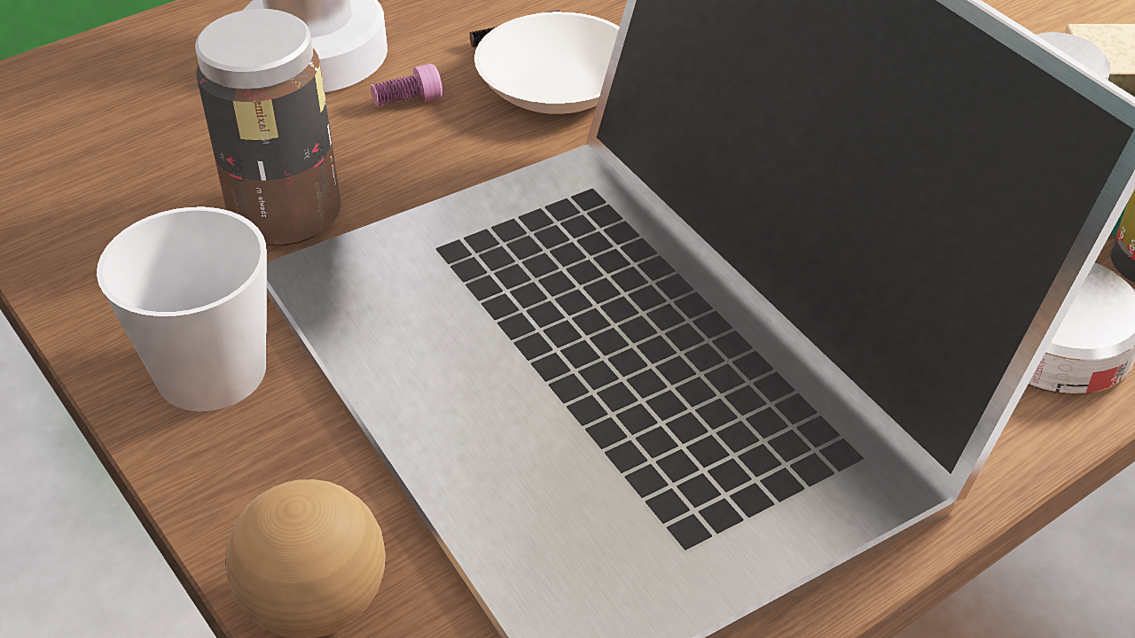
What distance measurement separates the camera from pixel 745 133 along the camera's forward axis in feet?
2.60

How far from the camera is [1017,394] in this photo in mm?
666

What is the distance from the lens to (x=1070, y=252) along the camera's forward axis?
2.056 feet

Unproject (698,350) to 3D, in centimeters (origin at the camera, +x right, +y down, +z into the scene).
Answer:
(7.2, 1.7, 77.7)

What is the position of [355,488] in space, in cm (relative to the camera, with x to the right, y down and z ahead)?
(-11.0, 8.8, 72.3)

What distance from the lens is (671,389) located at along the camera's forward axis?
0.76 m

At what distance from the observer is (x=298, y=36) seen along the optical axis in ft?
2.61

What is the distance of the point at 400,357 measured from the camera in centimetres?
77.6

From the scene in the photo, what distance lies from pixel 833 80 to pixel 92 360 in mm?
438

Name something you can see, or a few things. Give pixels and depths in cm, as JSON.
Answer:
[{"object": "bolt", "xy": [410, 87], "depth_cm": 96.1}, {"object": "ball", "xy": [305, 558], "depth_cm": 61.1}]

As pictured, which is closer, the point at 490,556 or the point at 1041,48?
the point at 1041,48

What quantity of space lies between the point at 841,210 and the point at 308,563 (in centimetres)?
33.0

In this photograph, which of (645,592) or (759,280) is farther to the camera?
(759,280)

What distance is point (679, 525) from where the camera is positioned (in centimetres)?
68.8

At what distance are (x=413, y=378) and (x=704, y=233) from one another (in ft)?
0.65

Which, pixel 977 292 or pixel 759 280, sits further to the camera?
pixel 759 280

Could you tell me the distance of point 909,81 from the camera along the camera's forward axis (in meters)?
0.69

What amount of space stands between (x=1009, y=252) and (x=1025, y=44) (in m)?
0.10
